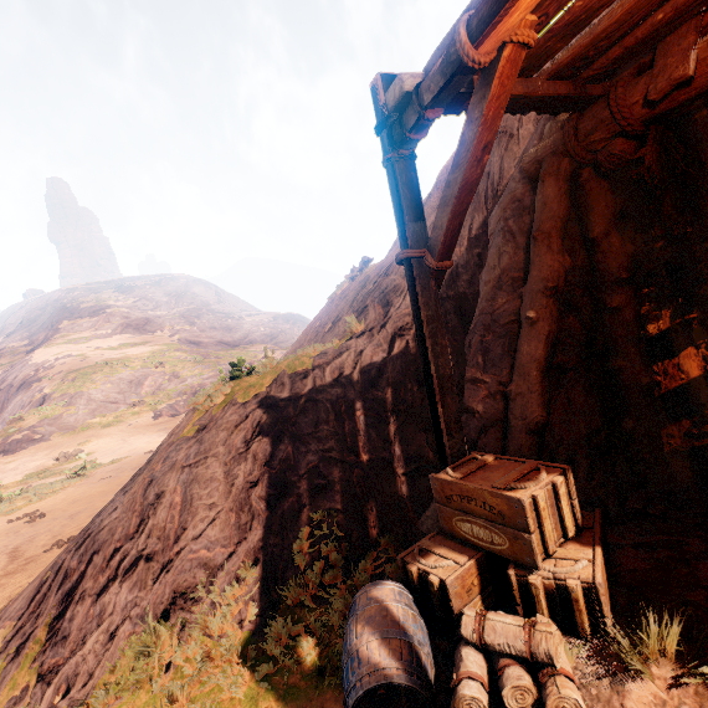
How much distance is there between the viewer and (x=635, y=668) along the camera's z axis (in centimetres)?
248

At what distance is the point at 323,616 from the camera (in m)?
3.93

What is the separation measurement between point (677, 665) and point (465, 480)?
5.88 ft

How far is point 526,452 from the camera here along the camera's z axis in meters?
4.12

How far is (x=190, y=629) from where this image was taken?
4183mm

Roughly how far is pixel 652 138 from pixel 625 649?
14.6 feet

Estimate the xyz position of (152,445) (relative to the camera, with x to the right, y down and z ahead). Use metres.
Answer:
(-10.69, 4.89, 21.39)

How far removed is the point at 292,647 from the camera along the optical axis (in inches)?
151

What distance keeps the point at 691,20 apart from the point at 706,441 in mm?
5238

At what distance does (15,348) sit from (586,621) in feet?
255

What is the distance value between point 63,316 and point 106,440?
1947 inches

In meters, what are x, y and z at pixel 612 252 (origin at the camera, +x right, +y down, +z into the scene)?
(3.03, -1.18, 4.58)

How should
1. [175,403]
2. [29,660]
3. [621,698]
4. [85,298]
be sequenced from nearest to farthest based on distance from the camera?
[621,698] → [29,660] → [175,403] → [85,298]

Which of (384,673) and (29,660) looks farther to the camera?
(29,660)

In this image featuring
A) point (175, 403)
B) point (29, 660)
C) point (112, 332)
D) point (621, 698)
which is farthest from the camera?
point (112, 332)

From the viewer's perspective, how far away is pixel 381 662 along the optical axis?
107 inches

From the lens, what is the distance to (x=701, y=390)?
6.49 metres

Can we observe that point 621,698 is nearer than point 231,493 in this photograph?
Yes

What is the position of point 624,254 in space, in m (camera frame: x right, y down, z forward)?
(3.15, -1.16, 4.55)

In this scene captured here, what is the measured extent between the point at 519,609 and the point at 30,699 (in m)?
5.06

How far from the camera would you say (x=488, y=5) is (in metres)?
2.37

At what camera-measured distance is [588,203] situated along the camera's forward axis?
4.66 metres

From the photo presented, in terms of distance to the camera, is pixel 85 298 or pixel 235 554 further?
pixel 85 298
